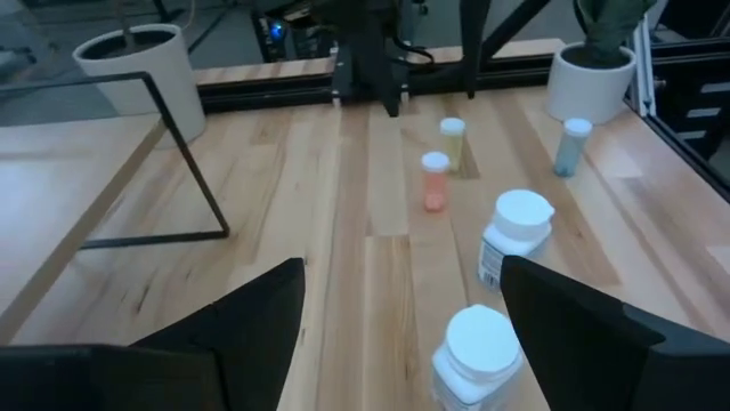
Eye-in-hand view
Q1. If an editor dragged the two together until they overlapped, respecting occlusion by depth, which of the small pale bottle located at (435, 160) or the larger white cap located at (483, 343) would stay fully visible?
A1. the larger white cap

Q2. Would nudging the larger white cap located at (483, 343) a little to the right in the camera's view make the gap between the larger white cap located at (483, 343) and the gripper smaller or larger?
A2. larger

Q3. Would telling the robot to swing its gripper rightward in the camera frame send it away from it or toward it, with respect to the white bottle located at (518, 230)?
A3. toward it

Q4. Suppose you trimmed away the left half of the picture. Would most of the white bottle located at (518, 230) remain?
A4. yes

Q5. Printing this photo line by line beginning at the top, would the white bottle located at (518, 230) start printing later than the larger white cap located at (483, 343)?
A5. no

